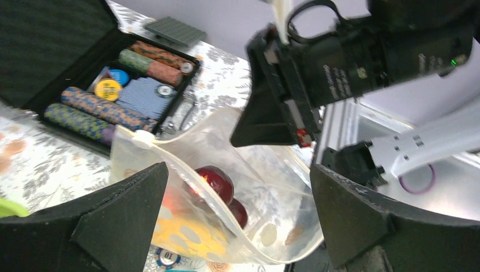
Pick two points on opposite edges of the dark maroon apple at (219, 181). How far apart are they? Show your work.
Physical span ≈ 5.7 cm
Edges: (205, 166), (233, 196)
Apparent span = √((233 - 205)² + (196 - 166)²) = 41 px
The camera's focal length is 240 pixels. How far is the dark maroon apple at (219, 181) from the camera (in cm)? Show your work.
Depth = focal length × physical span / apparent span = 240 × 5.7 / 41 = 33.4 cm
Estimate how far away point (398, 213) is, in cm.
7.4
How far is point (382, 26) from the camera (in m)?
0.154
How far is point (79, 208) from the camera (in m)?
0.078
